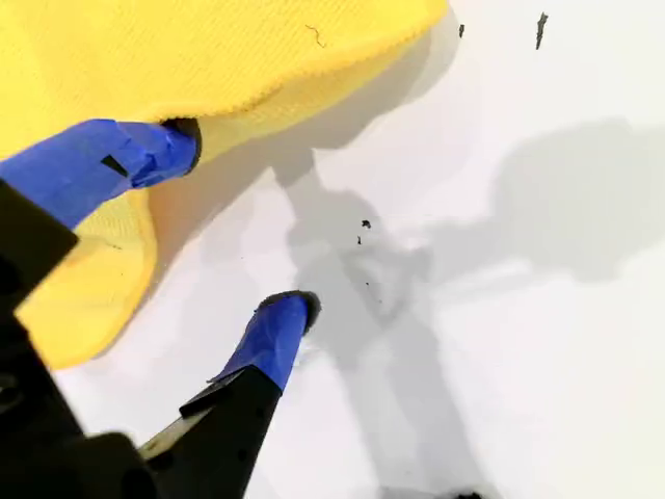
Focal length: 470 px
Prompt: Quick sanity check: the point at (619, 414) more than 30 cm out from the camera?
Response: No

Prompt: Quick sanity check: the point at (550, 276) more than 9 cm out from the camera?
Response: Yes

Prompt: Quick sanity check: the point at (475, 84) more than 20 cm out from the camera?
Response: No

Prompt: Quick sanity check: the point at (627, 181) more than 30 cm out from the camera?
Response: No

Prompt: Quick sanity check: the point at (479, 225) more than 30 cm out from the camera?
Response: No

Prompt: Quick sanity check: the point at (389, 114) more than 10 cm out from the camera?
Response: Yes

